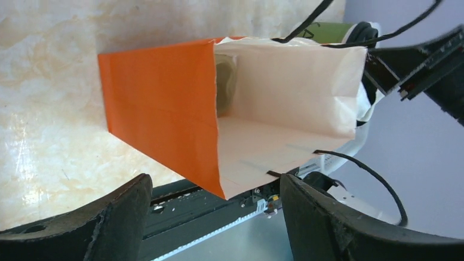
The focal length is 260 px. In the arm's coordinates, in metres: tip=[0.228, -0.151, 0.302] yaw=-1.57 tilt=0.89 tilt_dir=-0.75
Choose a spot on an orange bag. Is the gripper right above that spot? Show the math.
Orange bag: pixel (290, 116)
Going straight down, the gripper lands at: (83, 114)
Error right in the picture ≈ 0.210 m
Error up in the picture ≈ 0.001 m
Picture right, in the arm's axes = (cos(yaw), sin(yaw)) = (cos(-1.57), sin(-1.57)) = (0.001, -1.000)
Picture up, in the arm's axes = (-sin(yaw), cos(yaw)) = (1.000, 0.001)
Move = error right * picture right + error up * picture up = 0.210 * (0.001, -1.000) + 0.001 * (1.000, 0.001) = (0.001, -0.210) m
Target = tip + move = (0.228, -0.151) + (0.001, -0.210) = (0.229, -0.361) m
Distance to move = sqrt(0.001^2 + (-0.210)^2) = 0.210 m
Lined up (within 0.02 m)? 0.210 >= 0.02, so no
